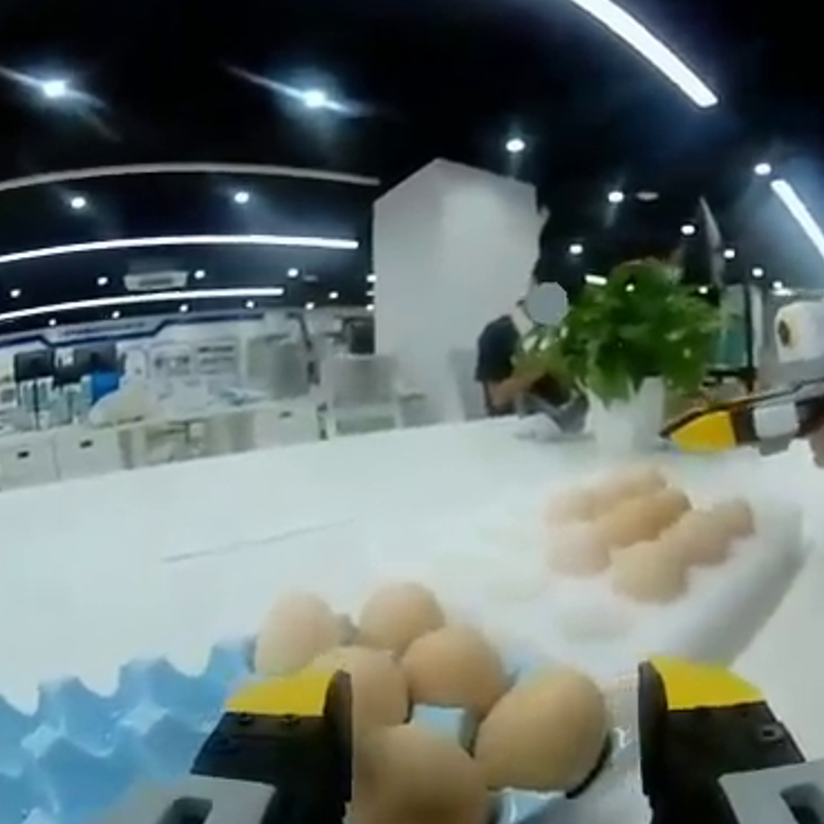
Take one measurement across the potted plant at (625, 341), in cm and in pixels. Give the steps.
Physical size ≈ 24.1 cm
Opposite edges: (582, 292), (671, 393)
Size in pixels = √((671 − 582)² + (393 − 292)²) = 135 px
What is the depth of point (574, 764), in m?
0.117
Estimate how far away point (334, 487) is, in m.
0.618
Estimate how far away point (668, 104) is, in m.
2.594
